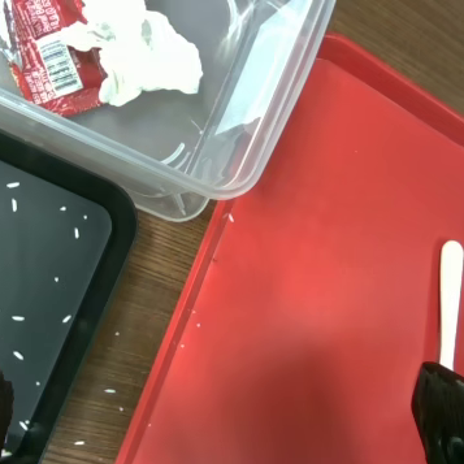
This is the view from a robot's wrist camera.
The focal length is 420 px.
Is the red tray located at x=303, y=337 less than 10 cm away from the gripper tips or not? No
Tell me whether the red wrapper is above or below the gripper axis in the wrist view, and how far. Measure in centimeters. Roughly is fine. Digits only. Count down as positive. -5
Ignoring left-right and up-down, how far ahead of the fingers along the gripper's axis is the red wrapper (centimeters)? Roughly is fine. Digits only. 19
What's the lateral misalignment of the red wrapper relative to the jaws (centimeters)? Roughly is fine. Digits only. Positive means right. -9
